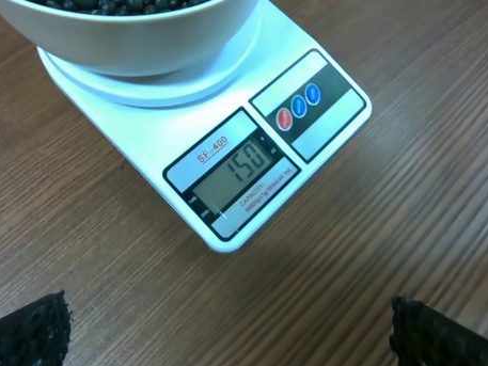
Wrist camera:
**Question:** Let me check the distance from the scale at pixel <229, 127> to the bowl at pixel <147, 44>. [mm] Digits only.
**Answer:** 77

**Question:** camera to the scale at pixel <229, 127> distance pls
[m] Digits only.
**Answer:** 0.214

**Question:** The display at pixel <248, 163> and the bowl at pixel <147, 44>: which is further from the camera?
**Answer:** display

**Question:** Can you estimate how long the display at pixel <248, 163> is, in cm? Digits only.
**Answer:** 5.0

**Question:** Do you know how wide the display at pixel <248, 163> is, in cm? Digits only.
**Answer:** 2.0

